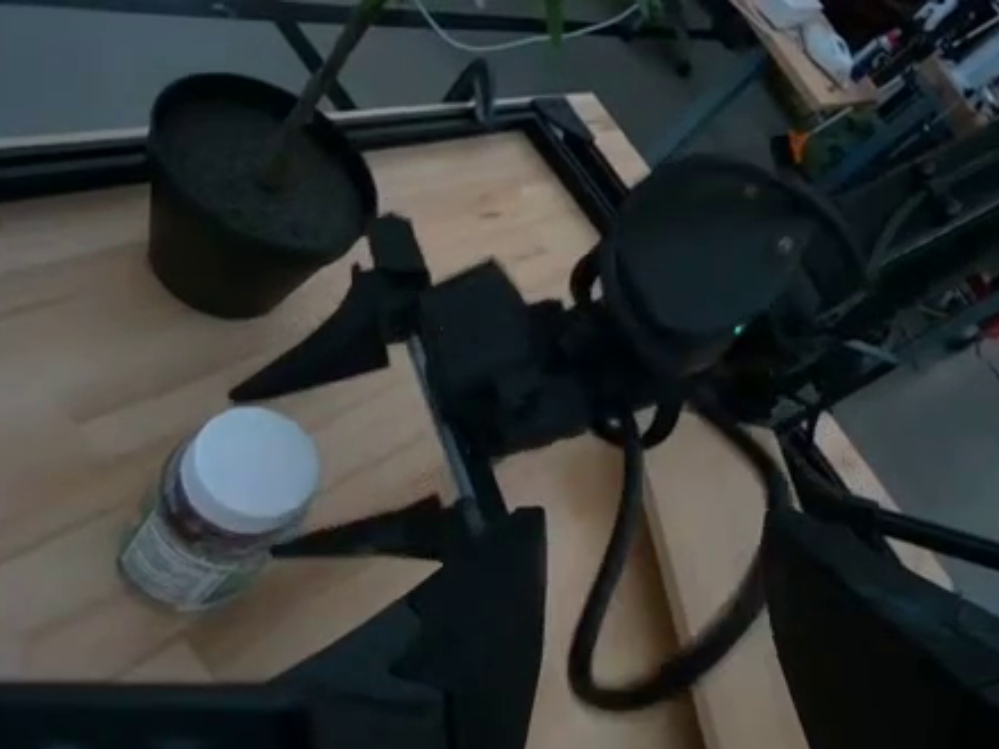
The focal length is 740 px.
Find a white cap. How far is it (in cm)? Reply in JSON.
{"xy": [253, 461], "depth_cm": 29.6}
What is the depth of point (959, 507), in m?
3.191
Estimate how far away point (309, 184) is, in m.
0.427
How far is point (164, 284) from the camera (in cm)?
42.9
